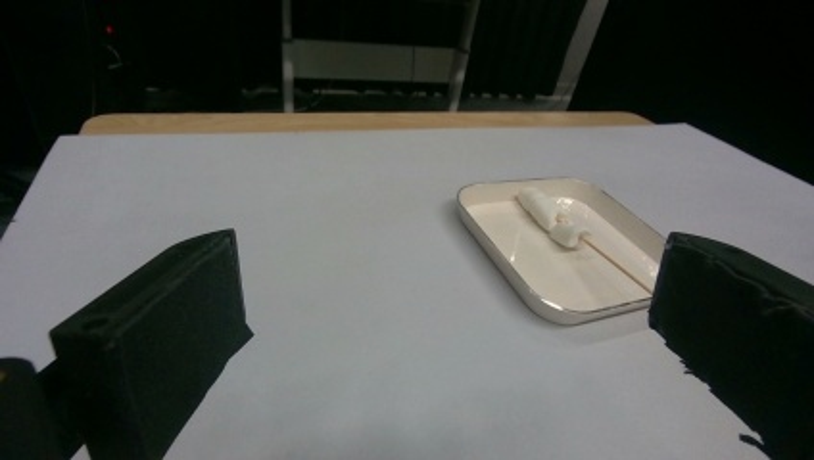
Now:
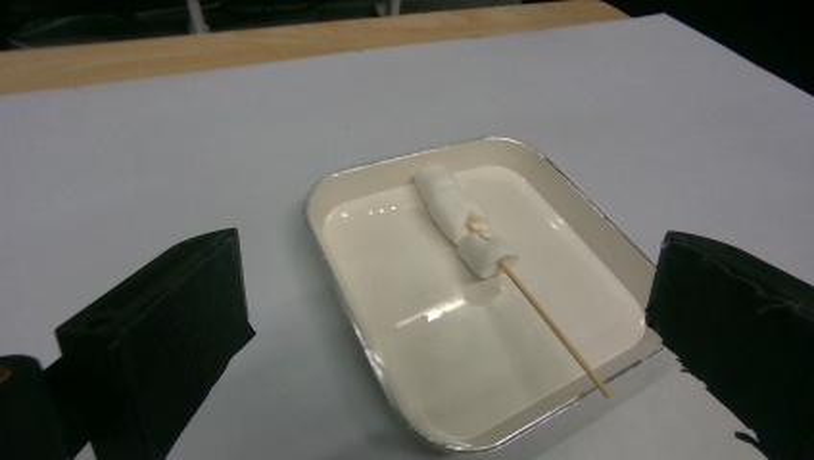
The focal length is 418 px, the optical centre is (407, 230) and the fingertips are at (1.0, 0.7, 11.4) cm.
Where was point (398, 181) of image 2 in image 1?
[506, 197]
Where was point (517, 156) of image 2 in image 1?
[583, 190]
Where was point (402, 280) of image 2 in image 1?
[517, 246]
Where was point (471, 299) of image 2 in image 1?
[561, 261]
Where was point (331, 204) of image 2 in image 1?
[468, 203]
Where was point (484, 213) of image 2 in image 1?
[567, 213]
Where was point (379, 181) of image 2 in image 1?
[495, 194]
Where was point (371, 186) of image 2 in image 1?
[491, 197]
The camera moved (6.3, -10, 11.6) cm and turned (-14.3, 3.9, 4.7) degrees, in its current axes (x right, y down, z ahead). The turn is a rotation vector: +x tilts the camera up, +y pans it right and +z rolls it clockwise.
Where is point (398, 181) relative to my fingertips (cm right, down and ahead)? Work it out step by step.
Same point in image 1: (506, 197)
Lens distortion: small
With the camera's turn undone = (506, 197) rotated by (14.3, -3.9, -4.7) degrees = (473, 82)
Shift in y = 82 - 181 = -99 px
Pixels from centre = 82 - 230 = -148 px
Depth = (focal length * move down - pixels from centre * move ahead) / shift = (418 * (-10) - (-148) * 11.6) / (-99) = (-4180 - (-1716.8)) / (-99) = -2463.2 / (-99) = 24.9 cm
Right of the camera = (x - centre x) * depth / focal length = (398 - 407) * 24.9 / 418 = -0.5 cm
Down from the camera = (y - centre y) * depth / focal length = (181 - 230) * 24.9 / 418 = -2.9 cm
Offset = (right, down, depth) - fingertips = (-0.5, -2.9, 24.9) - (1.0, 0.7, 11.4) = (-1.5, -3.6, 13.5) cm
Between the fingers? no
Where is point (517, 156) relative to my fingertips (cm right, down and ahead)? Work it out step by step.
Same point in image 1: (583, 190)
Lens distortion: small
With the camera's turn undone = (583, 190) rotated by (14.3, -3.9, -4.7) degrees = (552, 68)
Shift in y = 68 - 156 = -88 px
Pixels from centre = 68 - 230 = -162 px
Depth = (focal length * move down - pixels from centre * move ahead) / shift = (418 * (-10) - (-162) * 11.6) / (-88) = (-4180 - (-1879.2)) / (-88) = -2300.8 / (-88) = 26.1 cm
Right of the camera = (x - centre x) * depth / focal length = (517 - 407) * 26.1 / 418 = 6.9 cm
Down from the camera = (y - centre y) * depth / focal length = (156 - 230) * 26.1 / 418 = -4.6 cm
Offset = (right, down, depth) - fingertips = (6.9, -4.6, 26.1) - (1.0, 0.7, 11.4) = (5.9, -5.3, 14.7) cm
Between the fingers? no
